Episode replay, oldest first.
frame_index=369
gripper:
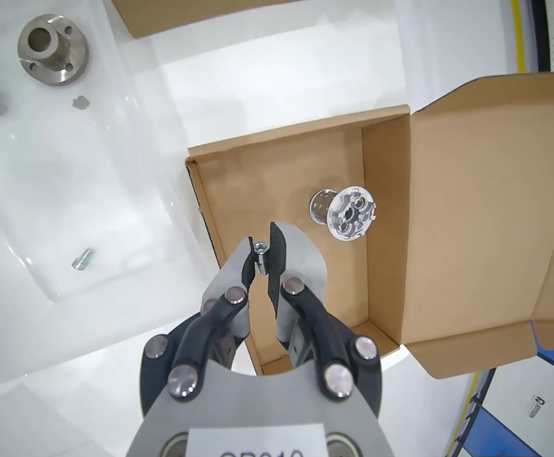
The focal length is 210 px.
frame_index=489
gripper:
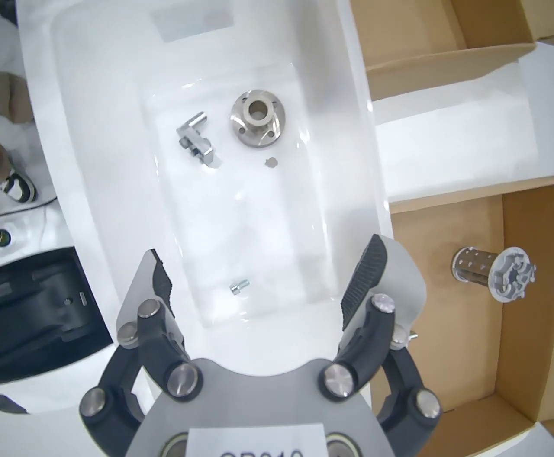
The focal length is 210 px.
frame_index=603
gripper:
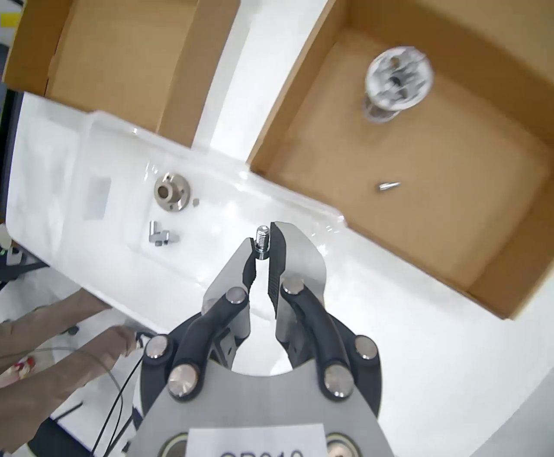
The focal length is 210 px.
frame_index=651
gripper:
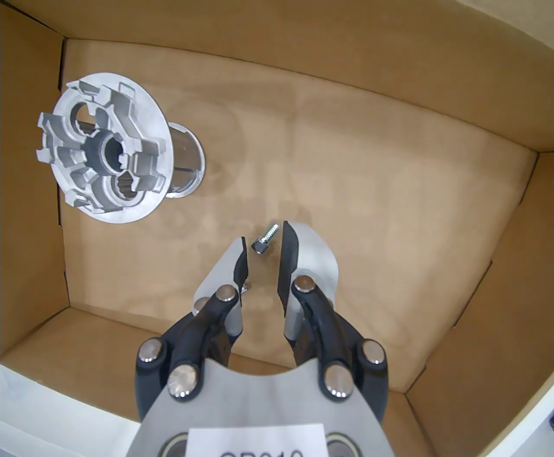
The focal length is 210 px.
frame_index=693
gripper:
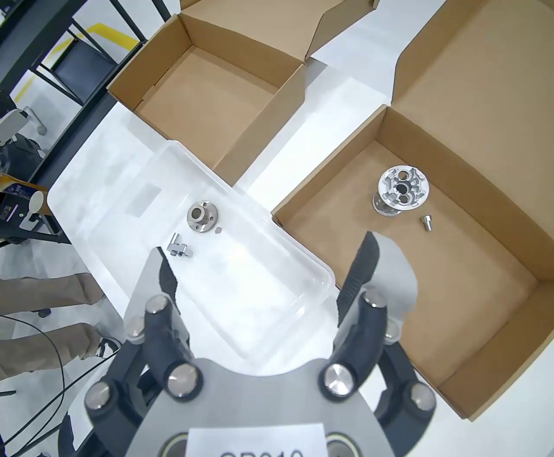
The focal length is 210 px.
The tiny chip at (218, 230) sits 36 centimetres from the camera.
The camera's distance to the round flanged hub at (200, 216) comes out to 35 centimetres.
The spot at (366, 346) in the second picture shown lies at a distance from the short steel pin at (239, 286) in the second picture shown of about 20 centimetres.
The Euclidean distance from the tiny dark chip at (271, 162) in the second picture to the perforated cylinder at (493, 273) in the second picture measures 25 centimetres.
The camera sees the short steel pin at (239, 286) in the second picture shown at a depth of 25 centimetres.
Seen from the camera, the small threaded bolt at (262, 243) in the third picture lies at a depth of 13 centimetres.
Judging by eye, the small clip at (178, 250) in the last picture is 35 centimetres from the camera.
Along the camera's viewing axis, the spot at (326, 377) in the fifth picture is 6 centimetres out.
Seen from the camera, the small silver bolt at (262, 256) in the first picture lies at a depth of 12 centimetres.
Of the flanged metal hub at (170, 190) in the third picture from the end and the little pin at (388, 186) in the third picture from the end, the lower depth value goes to the little pin.
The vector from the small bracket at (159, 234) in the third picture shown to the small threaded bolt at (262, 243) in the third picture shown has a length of 25 centimetres.
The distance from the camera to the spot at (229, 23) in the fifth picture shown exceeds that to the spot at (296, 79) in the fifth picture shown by 7 centimetres.
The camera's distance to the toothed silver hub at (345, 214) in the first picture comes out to 21 centimetres.
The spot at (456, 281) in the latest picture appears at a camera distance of 27 centimetres.
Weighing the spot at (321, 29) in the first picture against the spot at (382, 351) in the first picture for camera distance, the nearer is the spot at (321, 29) in the first picture.
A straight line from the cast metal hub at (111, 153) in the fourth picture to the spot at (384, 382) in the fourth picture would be 13 centimetres long.
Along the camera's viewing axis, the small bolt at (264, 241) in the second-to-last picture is 14 centimetres out.
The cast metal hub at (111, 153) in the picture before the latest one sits 8 centimetres from the camera.
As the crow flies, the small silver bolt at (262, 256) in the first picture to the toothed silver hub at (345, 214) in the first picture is 13 centimetres.
